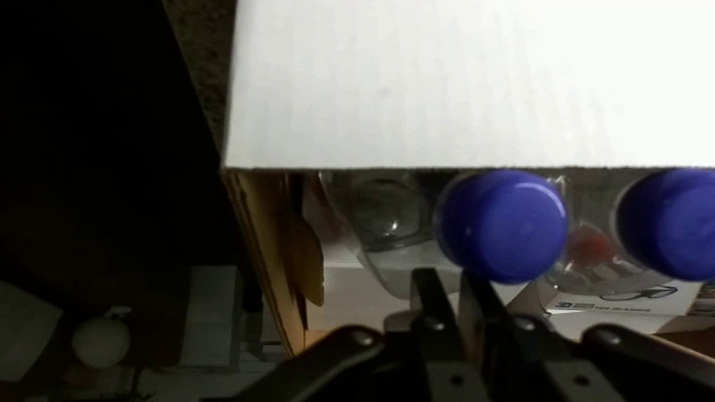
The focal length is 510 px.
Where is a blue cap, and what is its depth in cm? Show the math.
Position in the image: (687, 211)
Opposite edges: (687, 169), (687, 280)
Size in pixels = 280 - 169 = 111 px
Actual size ≈ 3.1 cm
Distance = focal length × actual size / size in pixels = 510 × 3.1 / 111 = 14.2 cm
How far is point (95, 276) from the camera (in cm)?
221.3
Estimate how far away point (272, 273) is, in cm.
22.0
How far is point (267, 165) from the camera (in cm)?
14.0
